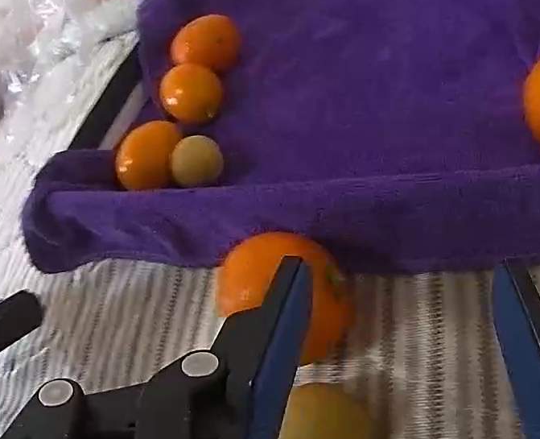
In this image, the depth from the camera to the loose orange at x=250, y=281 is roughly 5.8 in.
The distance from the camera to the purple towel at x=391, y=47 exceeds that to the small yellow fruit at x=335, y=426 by 3.7 in.
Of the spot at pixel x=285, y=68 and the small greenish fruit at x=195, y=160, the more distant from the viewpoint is the spot at pixel x=285, y=68.
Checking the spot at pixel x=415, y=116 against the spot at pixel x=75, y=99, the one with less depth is the spot at pixel x=415, y=116.
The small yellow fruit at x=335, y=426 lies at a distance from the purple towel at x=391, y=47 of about 6.9 in.
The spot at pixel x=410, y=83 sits 8.1 in from the camera.
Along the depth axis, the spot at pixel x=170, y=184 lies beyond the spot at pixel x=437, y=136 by 2.0 in.
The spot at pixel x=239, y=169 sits 8.9 in from the camera.
